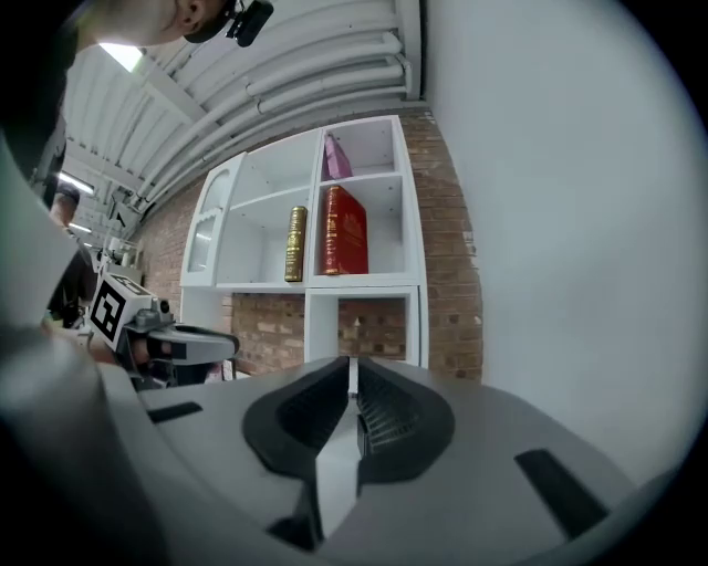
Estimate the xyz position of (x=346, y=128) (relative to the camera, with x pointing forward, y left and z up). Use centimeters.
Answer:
(53.5, 2.7, 59.1)

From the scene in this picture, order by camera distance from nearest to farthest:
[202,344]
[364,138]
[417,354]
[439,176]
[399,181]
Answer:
[202,344] → [417,354] → [399,181] → [364,138] → [439,176]

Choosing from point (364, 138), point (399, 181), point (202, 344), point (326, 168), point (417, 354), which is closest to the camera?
point (202, 344)

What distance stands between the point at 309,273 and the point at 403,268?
0.356m

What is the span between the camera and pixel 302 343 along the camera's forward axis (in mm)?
734

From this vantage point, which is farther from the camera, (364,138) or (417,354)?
(364,138)

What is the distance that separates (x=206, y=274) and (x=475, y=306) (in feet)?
3.538

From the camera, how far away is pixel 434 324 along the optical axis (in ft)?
2.047

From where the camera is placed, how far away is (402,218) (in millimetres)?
560

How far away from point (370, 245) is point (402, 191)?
0.246 metres

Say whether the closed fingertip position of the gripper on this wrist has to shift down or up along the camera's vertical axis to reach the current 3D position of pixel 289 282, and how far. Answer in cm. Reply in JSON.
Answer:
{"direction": "up", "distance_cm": 3.9}

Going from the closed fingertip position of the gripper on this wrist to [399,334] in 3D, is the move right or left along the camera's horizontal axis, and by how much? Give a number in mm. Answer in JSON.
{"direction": "right", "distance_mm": 196}

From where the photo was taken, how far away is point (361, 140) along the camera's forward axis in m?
0.593

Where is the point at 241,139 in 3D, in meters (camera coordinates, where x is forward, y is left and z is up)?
(1.080, 1.009, 1.242)

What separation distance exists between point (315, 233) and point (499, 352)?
72.6 cm

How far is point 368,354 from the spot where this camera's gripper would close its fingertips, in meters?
0.624

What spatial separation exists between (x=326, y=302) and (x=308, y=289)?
117 millimetres

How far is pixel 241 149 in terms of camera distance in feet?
3.818

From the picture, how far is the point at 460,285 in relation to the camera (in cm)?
62.7

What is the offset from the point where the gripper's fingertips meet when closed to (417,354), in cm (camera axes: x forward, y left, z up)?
(24.4, -15.3, -12.3)

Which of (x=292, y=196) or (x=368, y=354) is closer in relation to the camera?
(x=292, y=196)

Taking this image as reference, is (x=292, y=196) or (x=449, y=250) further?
(x=449, y=250)

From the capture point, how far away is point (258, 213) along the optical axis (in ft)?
2.062

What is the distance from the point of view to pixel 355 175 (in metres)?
0.744

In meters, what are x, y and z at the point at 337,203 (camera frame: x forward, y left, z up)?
(0.459, 0.045, 0.212)

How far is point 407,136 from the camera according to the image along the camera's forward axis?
810 mm

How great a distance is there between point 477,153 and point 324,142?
60.3 cm
